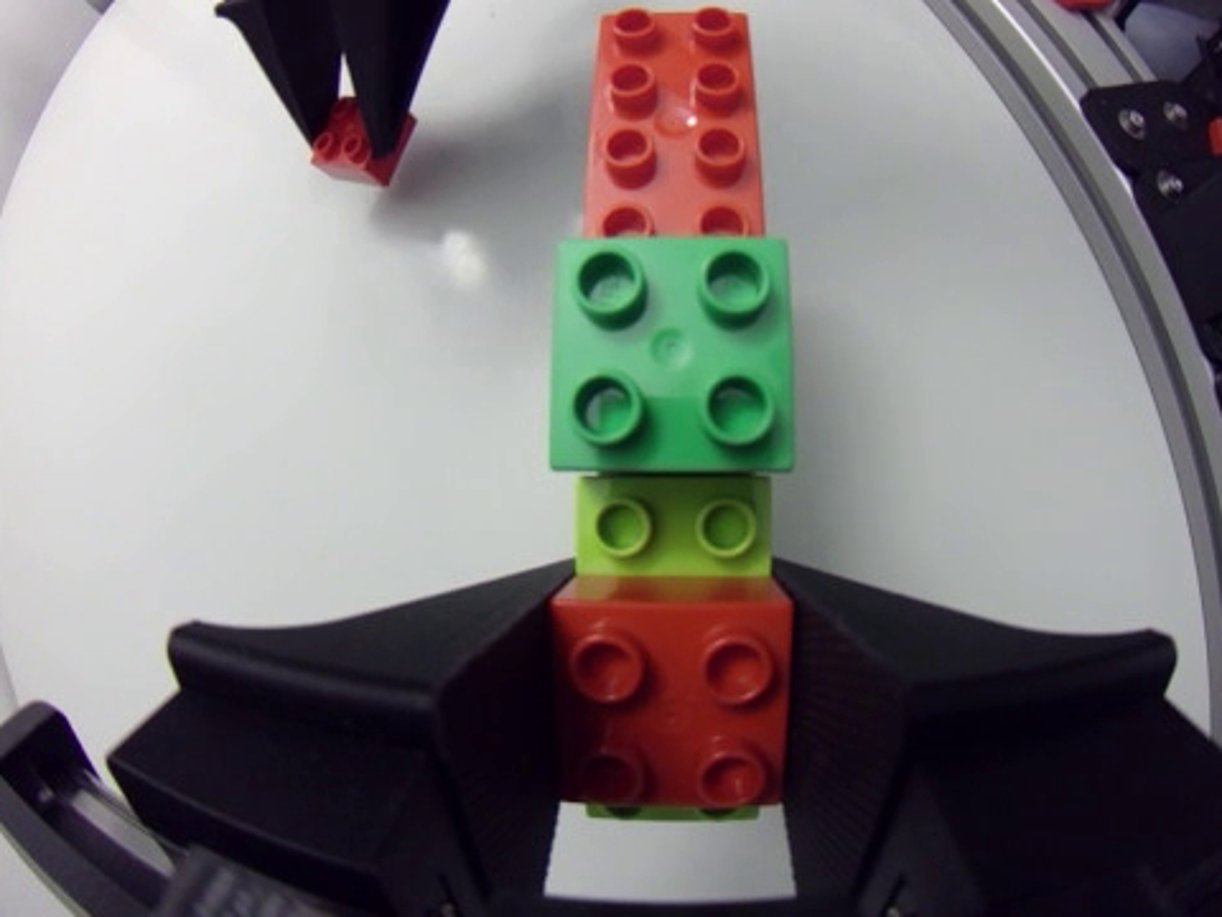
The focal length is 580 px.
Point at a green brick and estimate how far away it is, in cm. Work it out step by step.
Position in the image: (670, 398)
Endpoints: (553, 354), (790, 354)
Size in pixels = 790 - 553 = 237 px
True size ≈ 3.2 cm
Distance from the camera = focal length * true size / size in pixels = 580 * 3.2 / 237 = 7.8 cm
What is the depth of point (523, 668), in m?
0.062
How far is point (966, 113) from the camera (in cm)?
20.5
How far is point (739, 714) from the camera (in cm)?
7.0
